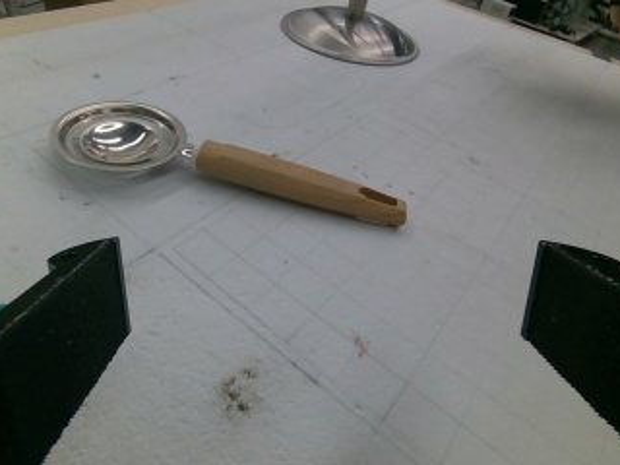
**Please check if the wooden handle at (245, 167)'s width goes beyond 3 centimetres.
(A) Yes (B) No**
B

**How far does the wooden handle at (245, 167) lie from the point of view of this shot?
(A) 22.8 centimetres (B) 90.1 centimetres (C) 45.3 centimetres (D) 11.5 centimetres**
A

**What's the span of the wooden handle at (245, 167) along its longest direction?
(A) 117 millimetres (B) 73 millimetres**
A

